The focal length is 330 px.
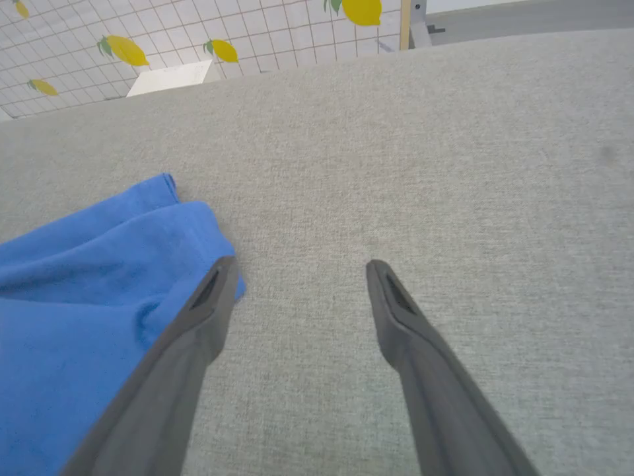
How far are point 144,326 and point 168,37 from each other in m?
0.832

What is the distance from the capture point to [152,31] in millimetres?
734

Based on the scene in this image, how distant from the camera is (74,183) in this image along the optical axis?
0.271 meters

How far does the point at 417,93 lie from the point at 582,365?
21.1cm

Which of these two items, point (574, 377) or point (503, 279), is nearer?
point (574, 377)

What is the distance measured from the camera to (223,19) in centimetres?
71.0

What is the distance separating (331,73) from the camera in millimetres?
310

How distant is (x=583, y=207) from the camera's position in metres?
0.191

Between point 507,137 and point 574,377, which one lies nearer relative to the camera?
point 574,377

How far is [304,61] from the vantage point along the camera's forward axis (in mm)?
784

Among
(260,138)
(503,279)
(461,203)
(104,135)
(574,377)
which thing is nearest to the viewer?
(574,377)

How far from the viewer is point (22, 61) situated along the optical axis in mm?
802

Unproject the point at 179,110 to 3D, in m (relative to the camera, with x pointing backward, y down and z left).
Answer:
(-0.315, -0.128, 0.137)

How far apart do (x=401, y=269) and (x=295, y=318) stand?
6.4 cm

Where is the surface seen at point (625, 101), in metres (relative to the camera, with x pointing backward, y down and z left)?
(-0.232, -0.094, -0.213)

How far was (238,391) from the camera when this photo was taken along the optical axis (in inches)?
6.44

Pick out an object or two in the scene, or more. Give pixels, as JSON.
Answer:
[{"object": "blue fabric", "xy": [52, 298]}]

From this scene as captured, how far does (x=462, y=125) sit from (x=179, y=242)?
0.207 metres
